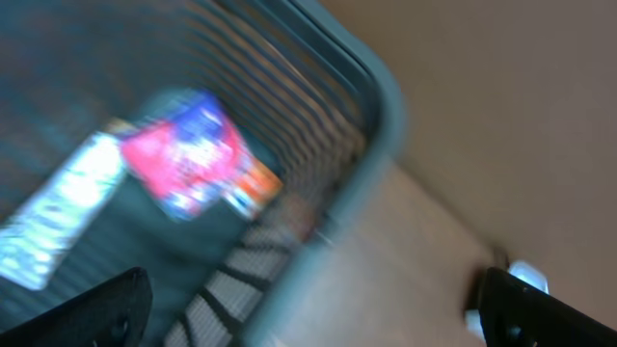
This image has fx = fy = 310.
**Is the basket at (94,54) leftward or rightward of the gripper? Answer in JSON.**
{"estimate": "left"}

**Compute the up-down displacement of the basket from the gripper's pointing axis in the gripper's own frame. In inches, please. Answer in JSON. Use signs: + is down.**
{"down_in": -1.7}

